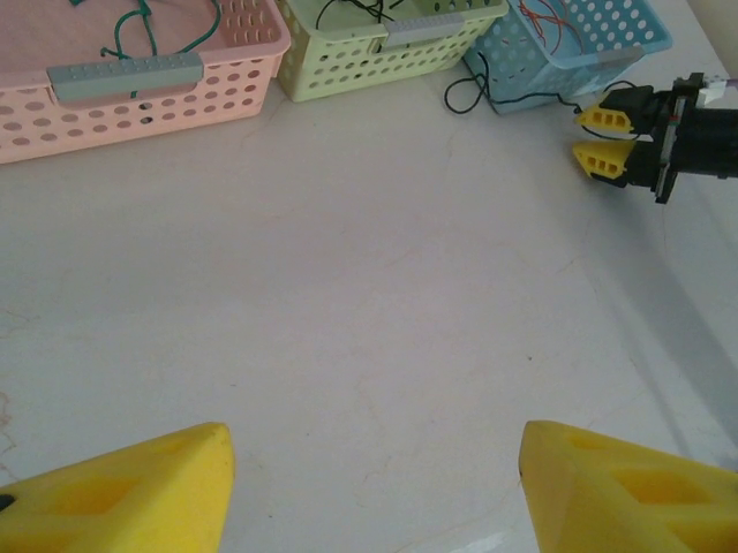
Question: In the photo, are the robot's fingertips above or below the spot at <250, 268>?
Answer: The robot's fingertips appear below the spot at <250, 268> in the photo.

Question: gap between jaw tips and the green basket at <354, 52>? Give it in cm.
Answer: It's 32.9 cm.

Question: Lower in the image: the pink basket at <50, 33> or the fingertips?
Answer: In the image, the fingertips appear lower than the pink basket at <50, 33>.

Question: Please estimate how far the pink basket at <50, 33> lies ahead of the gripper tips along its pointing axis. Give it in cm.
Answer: 29.7 cm forward.

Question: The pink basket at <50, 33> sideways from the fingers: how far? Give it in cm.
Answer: 23.4 cm to the left, more or less.

